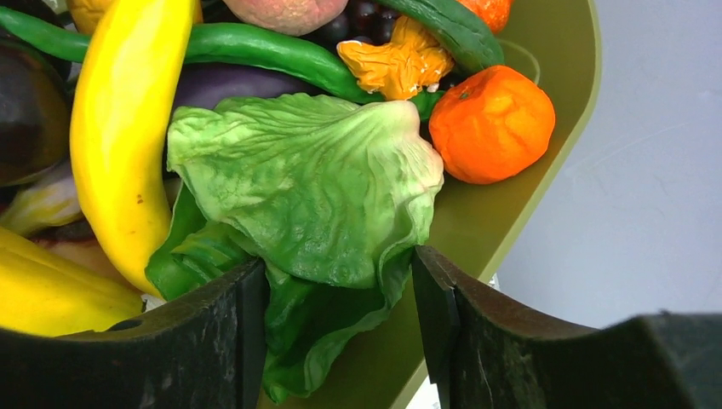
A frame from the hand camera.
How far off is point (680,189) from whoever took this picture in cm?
The image puts point (680,189) at a depth of 29.9 cm.
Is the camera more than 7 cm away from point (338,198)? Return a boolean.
true
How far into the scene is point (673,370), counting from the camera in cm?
Judging by eye, point (673,370) is 3.1 cm from the camera.
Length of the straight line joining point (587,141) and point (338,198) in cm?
Taking depth into account, point (587,141) and point (338,198) are 31.1 cm apart.
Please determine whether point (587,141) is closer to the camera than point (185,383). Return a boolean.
false
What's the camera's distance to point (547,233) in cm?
Seen from the camera, point (547,233) lies at a depth of 40.8 cm.
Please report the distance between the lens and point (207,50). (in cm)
Point (207,50) has a depth from the camera of 16.8 cm.
